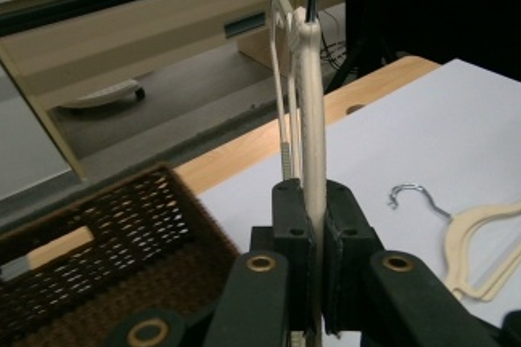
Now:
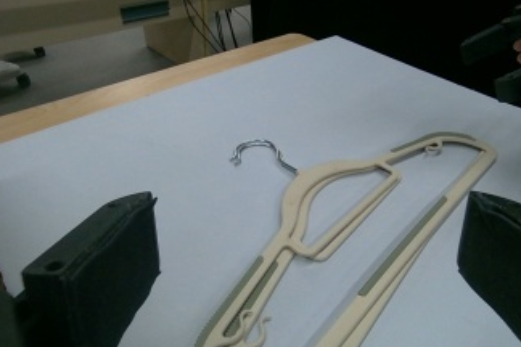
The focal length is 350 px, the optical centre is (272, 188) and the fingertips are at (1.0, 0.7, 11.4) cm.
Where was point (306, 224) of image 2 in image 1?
[467, 267]
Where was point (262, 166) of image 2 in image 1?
[417, 209]
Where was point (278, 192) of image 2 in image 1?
[436, 235]
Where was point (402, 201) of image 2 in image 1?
out of view
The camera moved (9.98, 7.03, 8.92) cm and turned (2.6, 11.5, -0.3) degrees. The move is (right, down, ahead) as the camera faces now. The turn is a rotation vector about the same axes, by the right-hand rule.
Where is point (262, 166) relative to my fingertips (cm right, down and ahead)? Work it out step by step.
Match in image 1: (417, 209)
Lens distortion: small
With the camera's turn undone = (417, 209) rotated by (-2.6, -11.5, 0.3) degrees = (340, 224)
Parallax in x = 340 − 262 = 78 px
Pixels from centre = 340 − 272 = 68 px
Depth = (focal length × move right − pixels from centre × move ahead) / parallax = (350 × 9.98 − 68 × 8.92) / 78 = (3493 − 606.56) / 78 = 2886.44 / 78 = 37.0 cm
Right of the camera = (x − centre x) × depth / focal length = (262 − 272) × 37.0 / 350 = -1.1 cm
Down from the camera = (y − centre y) × depth / focal length = (166 − 188) × 37.0 / 350 = -2.3 cm
From the fingertips = (right, down, depth) − fingertips = (-1.1, -2.3, 37.0) − (1.0, 0.7, 11.4) = (-2.1, -3.0, 25.6) cm
Would the fingertips close on that exact spot? no
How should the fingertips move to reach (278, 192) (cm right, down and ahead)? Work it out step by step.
Match in image 1: (436, 235)
Lens distortion: small
With the camera's turn undone = (436, 235) rotated by (-2.6, -11.5, 0.3) degrees = (357, 248)
Parallax in x = 357 − 278 = 79 px
Pixels from centre = 357 − 272 = 85 px
Depth = (focal length × move right − pixels from centre × move ahead) / parallax = (350 × 9.98 − 85 × 8.92) / 79 = (3493 − 758.2) / 79 = 2734.8 / 79 = 34.6 cm
Right of the camera = (x − centre x) × depth / focal length = (278 − 272) × 34.6 / 350 = 0.6 cm
Down from the camera = (y − centre y) × depth / focal length = (192 − 188) × 34.6 / 350 = 0.4 cm
From the fingertips = (right, down, depth) − fingertips = (0.6, 0.4, 34.6) − (1.0, 0.7, 11.4) = (-0.4, -0.3, 23.2) cm
Would the fingertips close on that exact spot? no
